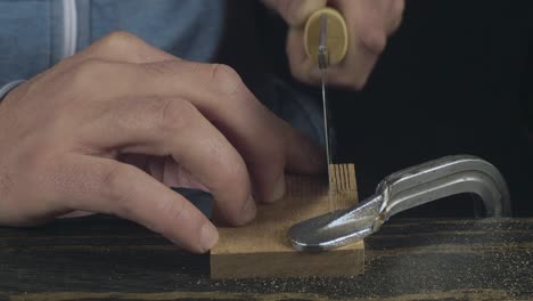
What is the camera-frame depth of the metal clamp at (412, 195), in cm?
60.2
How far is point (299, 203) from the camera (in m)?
0.597
